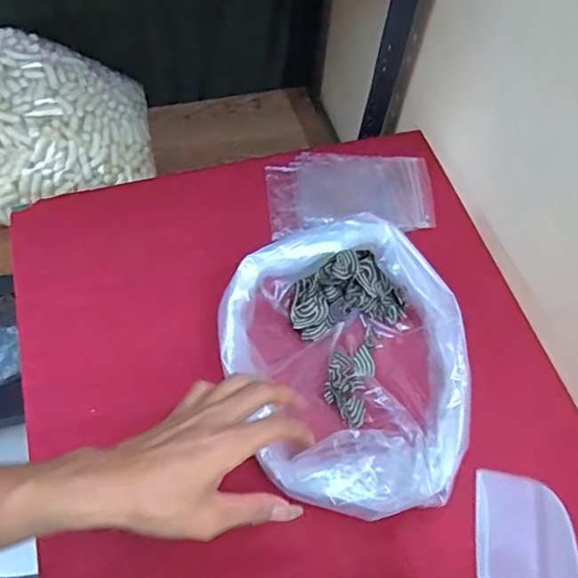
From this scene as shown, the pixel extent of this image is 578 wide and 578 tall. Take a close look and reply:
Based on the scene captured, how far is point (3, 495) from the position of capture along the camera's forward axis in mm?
328

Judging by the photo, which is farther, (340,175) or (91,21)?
(91,21)

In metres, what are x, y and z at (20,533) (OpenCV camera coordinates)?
(-0.166, 0.151, 0.341)

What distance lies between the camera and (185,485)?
0.349 metres

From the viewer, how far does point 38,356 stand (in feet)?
1.748

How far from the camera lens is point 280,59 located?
3.298 ft

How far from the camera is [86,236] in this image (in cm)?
59.0

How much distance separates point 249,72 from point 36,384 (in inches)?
27.77

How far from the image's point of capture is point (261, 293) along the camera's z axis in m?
0.509

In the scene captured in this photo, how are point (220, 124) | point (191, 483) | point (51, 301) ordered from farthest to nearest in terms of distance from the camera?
point (220, 124) → point (51, 301) → point (191, 483)

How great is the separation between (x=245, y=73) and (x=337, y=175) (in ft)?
1.485

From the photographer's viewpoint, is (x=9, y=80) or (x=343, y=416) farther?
(x=9, y=80)

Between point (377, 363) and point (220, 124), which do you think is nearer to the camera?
point (377, 363)

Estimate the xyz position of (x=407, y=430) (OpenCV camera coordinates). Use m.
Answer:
(0.103, 0.123, 0.478)

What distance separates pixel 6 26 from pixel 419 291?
62.9 centimetres

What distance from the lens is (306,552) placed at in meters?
0.450

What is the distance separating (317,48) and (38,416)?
0.808m

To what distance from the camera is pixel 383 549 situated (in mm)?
454

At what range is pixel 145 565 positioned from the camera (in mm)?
439

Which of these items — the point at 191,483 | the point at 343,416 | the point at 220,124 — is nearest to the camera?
the point at 191,483

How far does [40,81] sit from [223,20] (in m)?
0.304

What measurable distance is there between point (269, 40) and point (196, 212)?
50.5cm

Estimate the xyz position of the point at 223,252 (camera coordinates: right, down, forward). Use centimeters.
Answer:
(-6.8, -3.8, 57.3)
